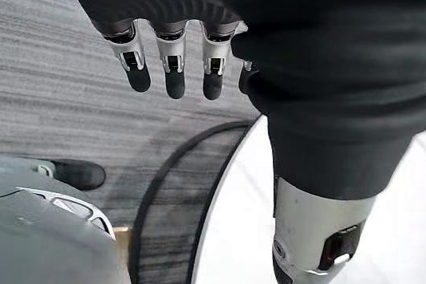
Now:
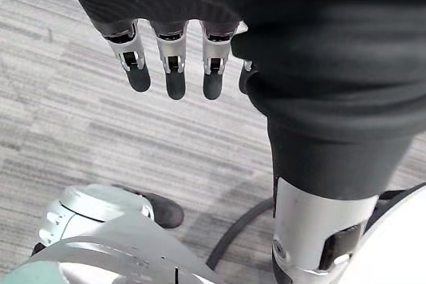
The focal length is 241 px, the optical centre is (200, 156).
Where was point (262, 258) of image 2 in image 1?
[189, 194]
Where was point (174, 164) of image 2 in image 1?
[83, 124]
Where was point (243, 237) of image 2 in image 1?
[170, 180]
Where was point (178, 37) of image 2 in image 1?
on the gripper
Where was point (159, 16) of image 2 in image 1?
on the gripper
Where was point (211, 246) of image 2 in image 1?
[140, 196]
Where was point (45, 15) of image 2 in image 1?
out of view
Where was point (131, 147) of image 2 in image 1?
[26, 113]
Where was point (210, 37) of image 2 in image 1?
on the gripper
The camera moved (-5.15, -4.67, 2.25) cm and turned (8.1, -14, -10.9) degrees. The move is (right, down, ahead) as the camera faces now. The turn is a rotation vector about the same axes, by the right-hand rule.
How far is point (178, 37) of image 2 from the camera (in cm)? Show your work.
Same point in image 1: it moves with the camera, so can't triangulate
Depth by eye ≈ 15.1 cm
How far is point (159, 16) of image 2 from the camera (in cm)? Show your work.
Same point in image 1: it moves with the camera, so can't triangulate
Depth by eye ≈ 9.3 cm
